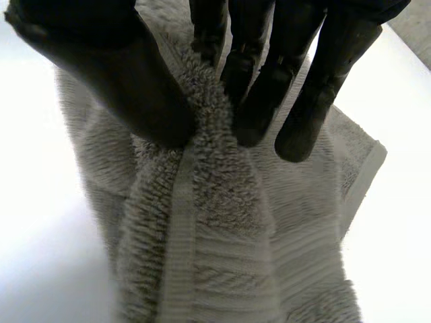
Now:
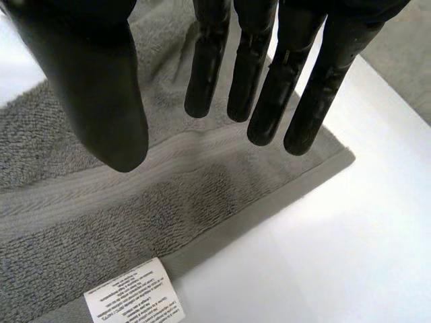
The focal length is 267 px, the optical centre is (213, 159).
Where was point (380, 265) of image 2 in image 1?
[374, 208]
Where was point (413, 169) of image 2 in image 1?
[412, 116]
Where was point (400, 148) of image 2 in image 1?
[400, 95]
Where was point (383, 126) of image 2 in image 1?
[384, 72]
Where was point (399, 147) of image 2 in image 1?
[399, 93]
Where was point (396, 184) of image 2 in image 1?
[394, 130]
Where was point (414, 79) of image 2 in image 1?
[421, 21]
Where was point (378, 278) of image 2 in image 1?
[371, 220]
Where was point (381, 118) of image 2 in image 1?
[382, 63]
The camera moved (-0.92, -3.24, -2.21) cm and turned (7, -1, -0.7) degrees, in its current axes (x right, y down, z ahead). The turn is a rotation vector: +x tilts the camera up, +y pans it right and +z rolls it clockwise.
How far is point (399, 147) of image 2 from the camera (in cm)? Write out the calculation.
Same point in image 1: (399, 93)
Lens distortion: small
Without the rotation = (399, 93) rotated by (-7, 1, 0.7) degrees = (402, 128)
Disparity in y = 128 - 147 = -19 px
Pixels from centre = 128 - 159 = -31 px
Depth = (focal length × move down - pixels from centre × move ahead) / disparity = (267 × (-3.24) - (-31) × (-2.21)) / (-19) = (-865.08 - 68.51) / (-19) = -933.59 / (-19) = 49.1 cm
